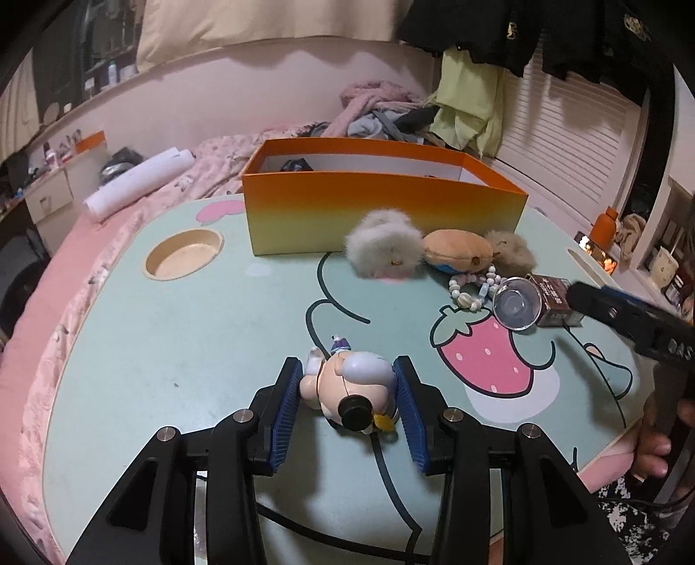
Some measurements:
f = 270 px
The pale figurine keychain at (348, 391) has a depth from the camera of 93 mm.
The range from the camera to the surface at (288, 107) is 1044 mm.
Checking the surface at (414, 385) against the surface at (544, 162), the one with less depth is the surface at (414, 385).
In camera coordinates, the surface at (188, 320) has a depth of 146 mm.
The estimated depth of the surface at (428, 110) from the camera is 830 mm.
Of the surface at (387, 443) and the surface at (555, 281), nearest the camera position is the surface at (387, 443).
